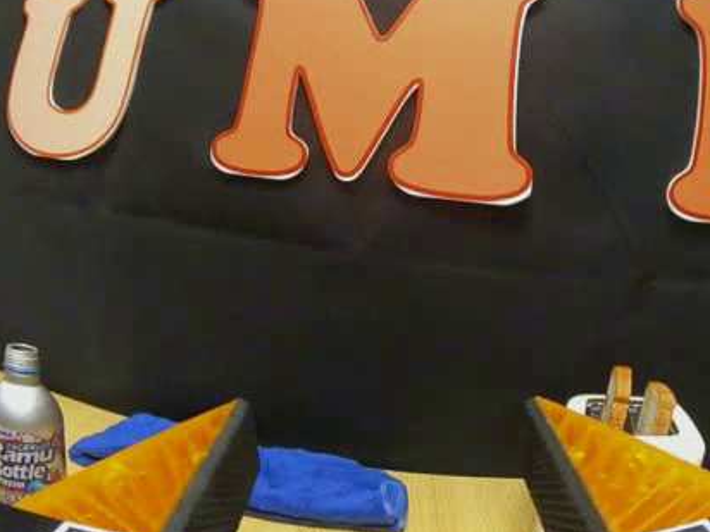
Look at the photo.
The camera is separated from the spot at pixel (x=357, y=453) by 63 cm.
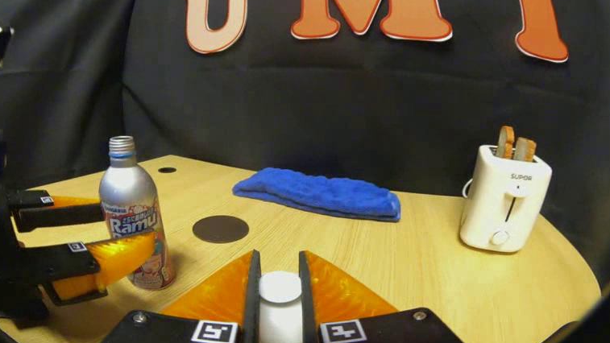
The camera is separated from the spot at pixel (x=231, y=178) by 66 cm.
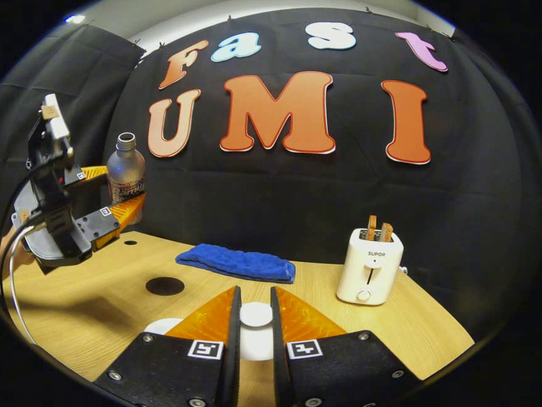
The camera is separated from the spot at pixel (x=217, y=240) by 67 cm.
